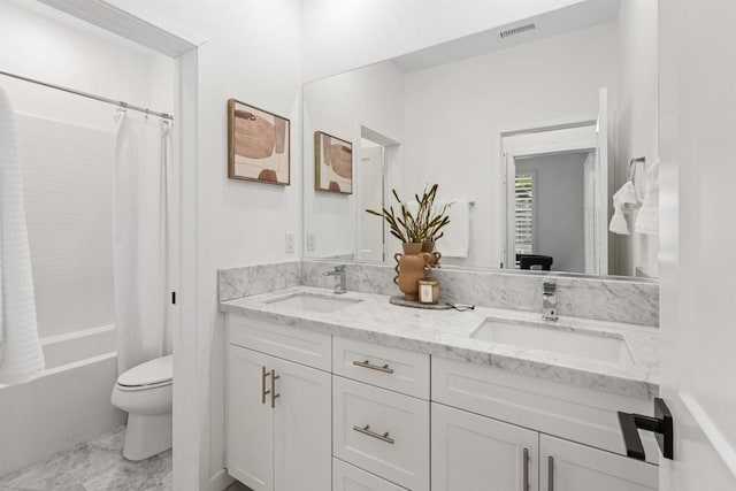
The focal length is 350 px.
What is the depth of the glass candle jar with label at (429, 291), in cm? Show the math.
Edge pixels: (428, 279), (428, 304)
True size ~ 10.8 cm
Size in pixels = 304 - 279 = 25 px
Distance = focal length * true size / size in pixels = 350 * 10.8 / 25 = 151.2 cm
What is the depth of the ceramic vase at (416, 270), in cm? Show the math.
Edge pixels: (414, 242), (414, 300)
True size ~ 26.5 cm
Size in pixels = 300 - 242 = 58 px
Distance = focal length * true size / size in pixels = 350 * 26.5 / 58 = 159.9 cm
